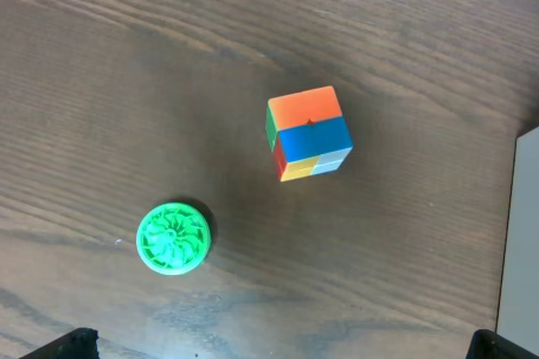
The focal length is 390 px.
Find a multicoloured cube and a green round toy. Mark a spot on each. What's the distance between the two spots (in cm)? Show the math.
Multicoloured cube: pixel (307, 130), depth ≈ 26.9 cm
Green round toy: pixel (173, 238), depth ≈ 27.2 cm
Difference across the image ≈ 12.1 cm
Depth difference = 27.2 - 26.9 = 0.3 cm
Total distance = √(difference across the image² + depth difference²) = √(12.1² + 0.3²) = 12.1 cm
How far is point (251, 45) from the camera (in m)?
0.334
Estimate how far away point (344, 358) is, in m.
0.290
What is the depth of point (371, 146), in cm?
32.6
